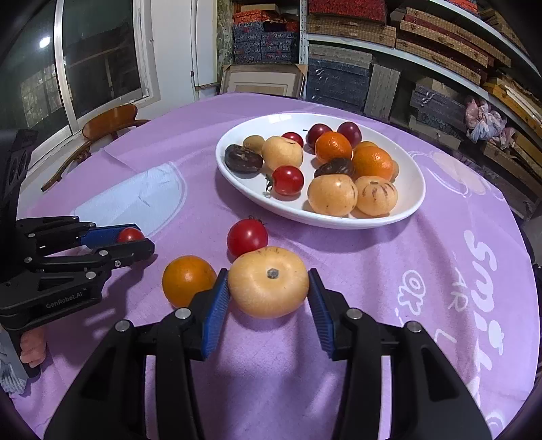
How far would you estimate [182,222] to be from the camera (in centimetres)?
19.4

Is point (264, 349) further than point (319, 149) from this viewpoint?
No

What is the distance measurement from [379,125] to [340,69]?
2.879ft

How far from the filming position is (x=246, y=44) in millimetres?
1128

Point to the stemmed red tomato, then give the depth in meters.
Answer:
(247, 237), 0.148 meters

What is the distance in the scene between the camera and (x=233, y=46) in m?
1.18

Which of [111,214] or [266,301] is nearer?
[266,301]

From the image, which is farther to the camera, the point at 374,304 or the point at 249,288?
the point at 374,304

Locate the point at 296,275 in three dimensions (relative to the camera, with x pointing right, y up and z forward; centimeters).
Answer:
(1.5, -2.8, 10.6)

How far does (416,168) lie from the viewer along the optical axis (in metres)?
0.21

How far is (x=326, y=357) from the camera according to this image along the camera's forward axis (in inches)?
4.32

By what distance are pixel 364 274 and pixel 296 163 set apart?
0.13m

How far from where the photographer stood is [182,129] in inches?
14.96

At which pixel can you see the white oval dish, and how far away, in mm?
(412, 190), 195 mm

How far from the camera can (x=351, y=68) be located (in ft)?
2.96

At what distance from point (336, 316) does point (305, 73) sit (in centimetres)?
135.4

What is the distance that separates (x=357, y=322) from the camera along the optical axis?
6.8cm

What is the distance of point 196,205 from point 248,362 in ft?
0.53

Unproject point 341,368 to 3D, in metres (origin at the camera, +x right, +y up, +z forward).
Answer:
(0.048, -0.094, 0.103)
